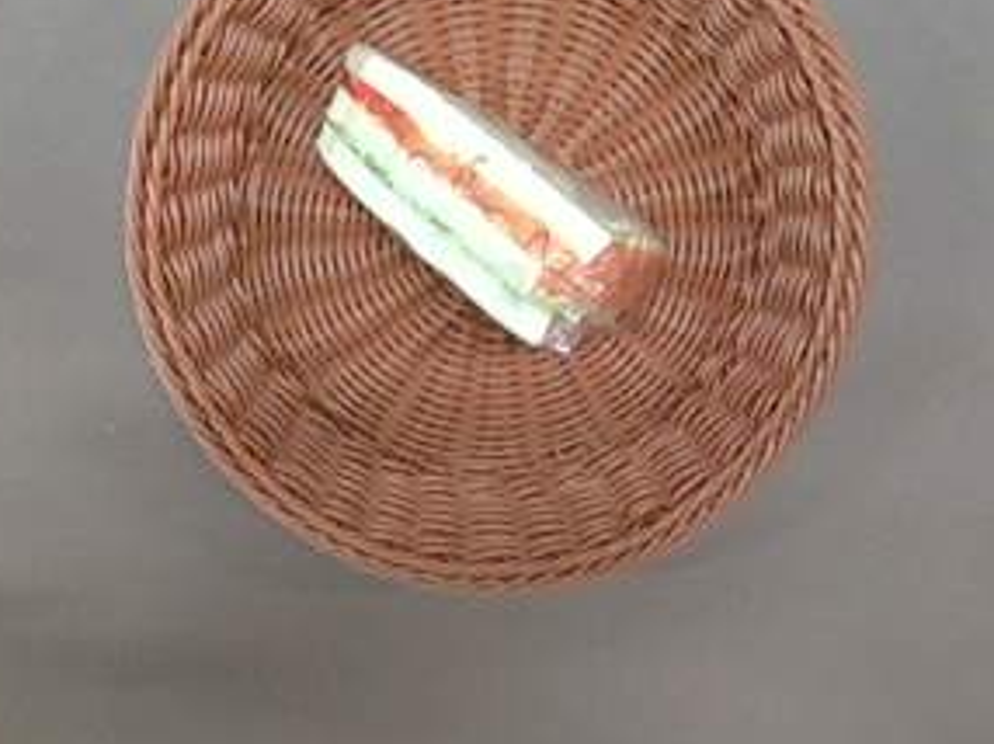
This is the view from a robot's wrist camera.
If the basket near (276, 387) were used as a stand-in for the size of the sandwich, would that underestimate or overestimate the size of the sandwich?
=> Overestimate
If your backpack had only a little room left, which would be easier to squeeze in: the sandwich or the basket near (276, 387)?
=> The sandwich
